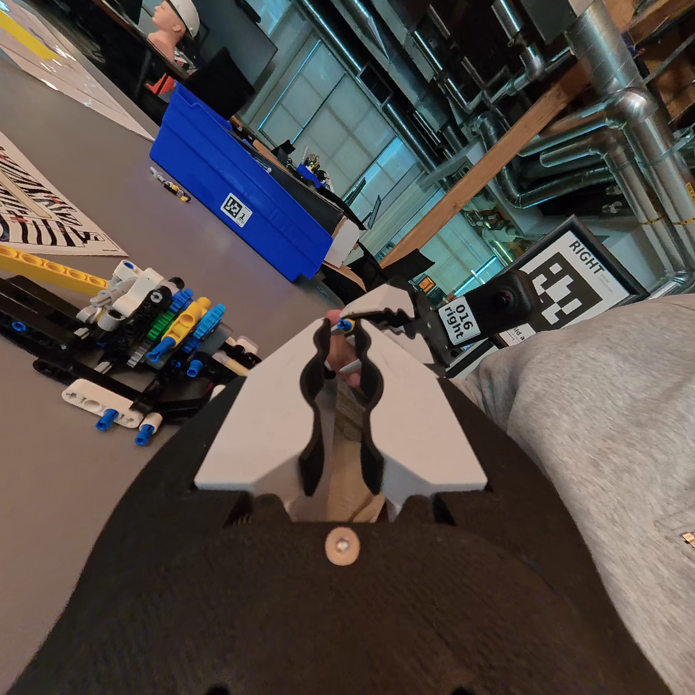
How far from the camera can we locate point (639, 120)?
1.797 metres

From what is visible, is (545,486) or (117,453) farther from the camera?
(117,453)

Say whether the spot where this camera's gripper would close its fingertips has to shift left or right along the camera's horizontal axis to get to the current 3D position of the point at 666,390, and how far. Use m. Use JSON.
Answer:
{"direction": "right", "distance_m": 0.235}

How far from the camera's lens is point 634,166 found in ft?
6.887

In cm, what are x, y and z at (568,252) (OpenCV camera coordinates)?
(51.9, -22.2, 68.4)

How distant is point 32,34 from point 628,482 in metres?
0.852

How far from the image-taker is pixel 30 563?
0.294 feet

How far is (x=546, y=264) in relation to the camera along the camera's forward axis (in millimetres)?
703

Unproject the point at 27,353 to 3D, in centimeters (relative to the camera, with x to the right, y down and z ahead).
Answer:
(-14.2, 0.2, 13.0)

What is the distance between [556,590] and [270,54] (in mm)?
6692

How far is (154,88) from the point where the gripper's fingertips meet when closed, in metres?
3.570

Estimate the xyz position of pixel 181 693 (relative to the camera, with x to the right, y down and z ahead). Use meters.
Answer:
(-0.021, 0.043, 0.036)

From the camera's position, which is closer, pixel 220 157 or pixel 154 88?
pixel 220 157

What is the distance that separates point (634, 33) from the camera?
6.642 feet

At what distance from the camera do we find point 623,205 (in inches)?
105.61

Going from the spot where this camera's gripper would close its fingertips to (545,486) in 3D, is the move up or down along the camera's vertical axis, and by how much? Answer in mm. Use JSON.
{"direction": "down", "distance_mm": 45}

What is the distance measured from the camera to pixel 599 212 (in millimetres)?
2991

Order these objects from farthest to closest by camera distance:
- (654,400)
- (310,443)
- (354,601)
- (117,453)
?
1. (654,400)
2. (117,453)
3. (310,443)
4. (354,601)

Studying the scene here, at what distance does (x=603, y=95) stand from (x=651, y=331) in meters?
2.933

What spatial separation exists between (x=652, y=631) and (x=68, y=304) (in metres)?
0.323

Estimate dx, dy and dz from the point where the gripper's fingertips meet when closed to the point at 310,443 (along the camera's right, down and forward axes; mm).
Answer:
(-9, 38, -80)

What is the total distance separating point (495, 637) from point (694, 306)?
14.74 inches

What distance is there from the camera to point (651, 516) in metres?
0.169

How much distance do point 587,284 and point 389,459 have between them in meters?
0.843

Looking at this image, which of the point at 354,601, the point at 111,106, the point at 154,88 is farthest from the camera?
the point at 154,88

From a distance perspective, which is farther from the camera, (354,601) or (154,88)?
(154,88)

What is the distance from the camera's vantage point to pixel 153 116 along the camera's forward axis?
1.916 meters
